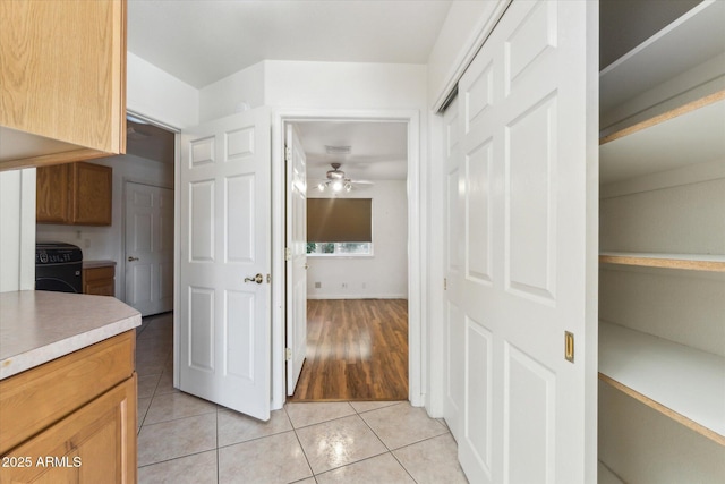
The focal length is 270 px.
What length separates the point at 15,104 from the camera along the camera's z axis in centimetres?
60

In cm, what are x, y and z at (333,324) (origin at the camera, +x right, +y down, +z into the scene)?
(-41, 119, 393)

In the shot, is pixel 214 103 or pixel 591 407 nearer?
pixel 591 407

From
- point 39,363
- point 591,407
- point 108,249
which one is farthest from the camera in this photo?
point 108,249

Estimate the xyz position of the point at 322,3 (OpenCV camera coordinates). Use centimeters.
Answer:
(-22, -128, 147)

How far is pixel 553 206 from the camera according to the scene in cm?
76

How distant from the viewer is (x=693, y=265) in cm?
51

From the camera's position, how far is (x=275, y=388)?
1907 millimetres

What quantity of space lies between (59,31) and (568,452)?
5.43ft

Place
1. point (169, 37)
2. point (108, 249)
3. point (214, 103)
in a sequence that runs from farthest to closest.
point (108, 249) > point (214, 103) > point (169, 37)

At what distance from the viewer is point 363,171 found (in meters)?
4.92

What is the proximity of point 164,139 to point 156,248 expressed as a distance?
1.78m

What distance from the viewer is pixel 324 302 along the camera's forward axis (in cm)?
533

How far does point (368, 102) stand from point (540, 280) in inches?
65.6

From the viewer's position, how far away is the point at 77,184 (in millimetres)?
3289

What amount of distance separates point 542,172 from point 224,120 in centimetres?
196

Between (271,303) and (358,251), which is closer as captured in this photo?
(271,303)

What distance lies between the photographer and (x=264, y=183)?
1789mm

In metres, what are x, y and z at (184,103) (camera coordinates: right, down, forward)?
(-1.40, -1.08, 2.14)

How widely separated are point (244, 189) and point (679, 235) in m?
2.03

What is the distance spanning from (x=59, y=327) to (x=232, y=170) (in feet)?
4.56

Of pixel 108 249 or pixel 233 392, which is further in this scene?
pixel 108 249

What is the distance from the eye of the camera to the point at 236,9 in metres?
1.51
